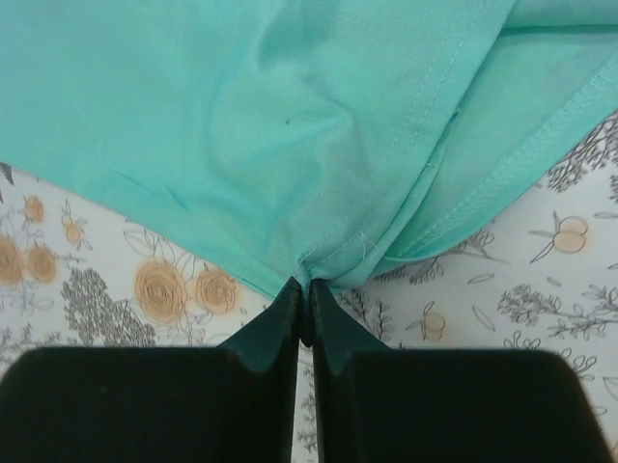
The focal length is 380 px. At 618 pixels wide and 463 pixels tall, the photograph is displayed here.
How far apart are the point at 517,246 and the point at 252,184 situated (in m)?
0.12

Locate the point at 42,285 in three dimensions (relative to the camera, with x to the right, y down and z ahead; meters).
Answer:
(-0.193, 0.036, 0.272)

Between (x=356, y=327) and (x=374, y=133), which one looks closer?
(x=356, y=327)

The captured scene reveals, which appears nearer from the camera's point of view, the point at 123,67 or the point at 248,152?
the point at 248,152

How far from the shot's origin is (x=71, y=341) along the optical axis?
0.27m

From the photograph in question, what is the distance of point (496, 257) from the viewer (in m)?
0.16

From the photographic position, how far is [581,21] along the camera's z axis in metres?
0.14

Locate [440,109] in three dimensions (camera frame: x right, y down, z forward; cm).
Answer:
(5.2, -5.0, 15.0)

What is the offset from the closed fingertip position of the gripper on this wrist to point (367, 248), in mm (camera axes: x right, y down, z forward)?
(26, -14, 11)

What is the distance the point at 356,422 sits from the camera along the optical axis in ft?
0.10

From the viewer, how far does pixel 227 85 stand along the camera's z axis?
183mm

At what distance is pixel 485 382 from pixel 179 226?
0.649ft

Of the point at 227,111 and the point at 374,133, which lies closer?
the point at 374,133

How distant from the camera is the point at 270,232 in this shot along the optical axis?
0.591ft

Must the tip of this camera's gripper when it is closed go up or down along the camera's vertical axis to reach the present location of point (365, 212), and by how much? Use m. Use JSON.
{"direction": "up", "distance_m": 0.029}

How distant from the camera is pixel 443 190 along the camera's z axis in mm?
161

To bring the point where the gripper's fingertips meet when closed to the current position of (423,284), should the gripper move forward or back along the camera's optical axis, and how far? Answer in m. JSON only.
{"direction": "forward", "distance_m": 0.027}

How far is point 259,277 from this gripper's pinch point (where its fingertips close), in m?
0.05

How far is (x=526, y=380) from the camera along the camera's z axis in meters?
0.03

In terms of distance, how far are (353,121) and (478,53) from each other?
0.05 metres

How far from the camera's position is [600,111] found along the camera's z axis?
0.14 metres

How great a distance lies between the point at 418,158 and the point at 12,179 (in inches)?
10.91

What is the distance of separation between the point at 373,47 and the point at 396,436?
0.16 m

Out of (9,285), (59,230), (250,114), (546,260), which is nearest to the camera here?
(546,260)

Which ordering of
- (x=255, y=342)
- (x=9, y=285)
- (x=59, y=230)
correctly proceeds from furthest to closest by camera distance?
(x=9, y=285)
(x=59, y=230)
(x=255, y=342)

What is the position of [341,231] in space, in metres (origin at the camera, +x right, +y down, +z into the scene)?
(0.013, -0.002, 0.159)

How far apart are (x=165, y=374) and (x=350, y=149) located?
13.8 centimetres
